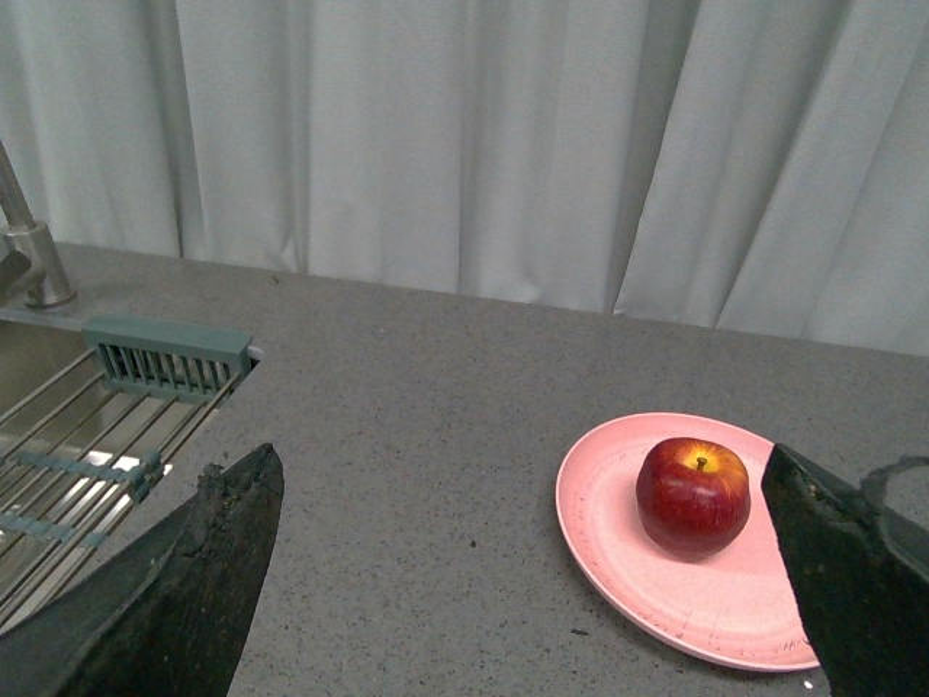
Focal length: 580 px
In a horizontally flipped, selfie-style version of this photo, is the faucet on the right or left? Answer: right
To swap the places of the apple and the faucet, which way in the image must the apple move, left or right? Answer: left
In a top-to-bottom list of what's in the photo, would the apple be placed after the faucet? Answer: yes
